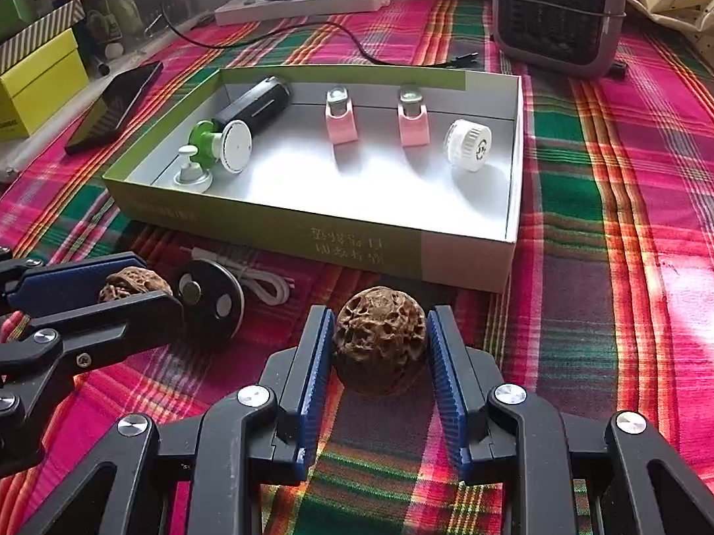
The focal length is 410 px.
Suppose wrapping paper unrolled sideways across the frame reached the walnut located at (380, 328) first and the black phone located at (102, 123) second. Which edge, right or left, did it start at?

Right

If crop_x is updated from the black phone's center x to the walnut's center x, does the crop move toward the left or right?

Right

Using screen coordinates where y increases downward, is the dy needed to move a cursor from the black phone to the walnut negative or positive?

Positive

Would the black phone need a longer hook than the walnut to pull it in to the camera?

Yes

